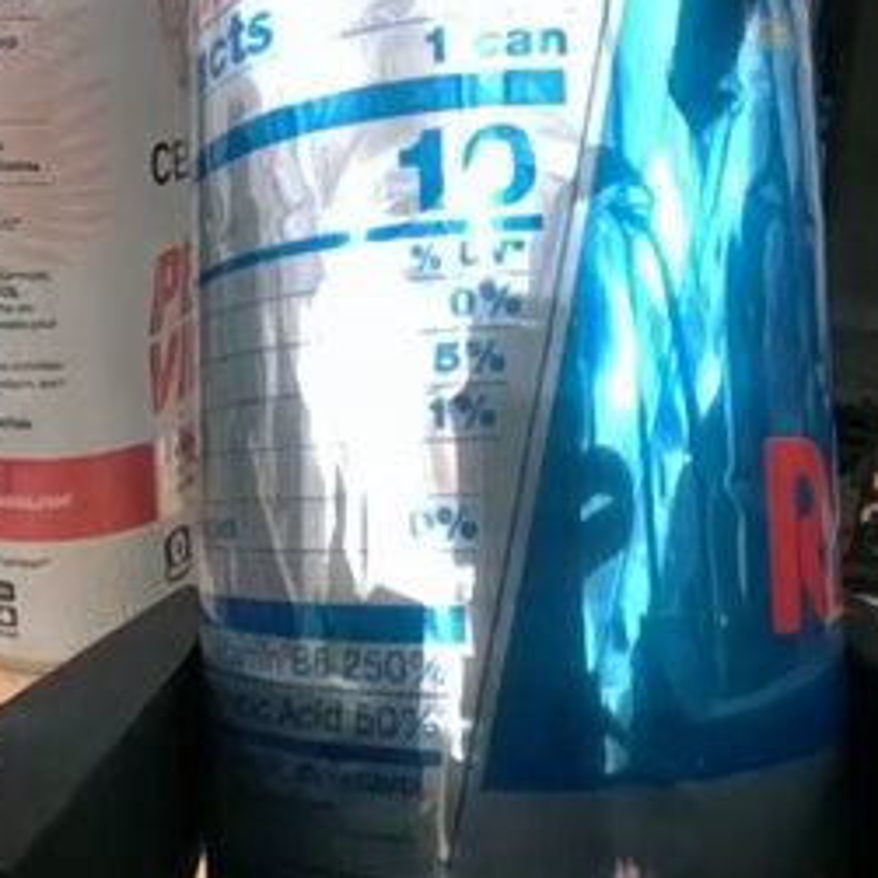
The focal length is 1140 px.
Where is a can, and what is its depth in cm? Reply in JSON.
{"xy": [519, 575], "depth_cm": 7.5}
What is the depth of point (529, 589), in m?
0.075
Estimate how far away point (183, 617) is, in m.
0.096
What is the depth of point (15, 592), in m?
0.212
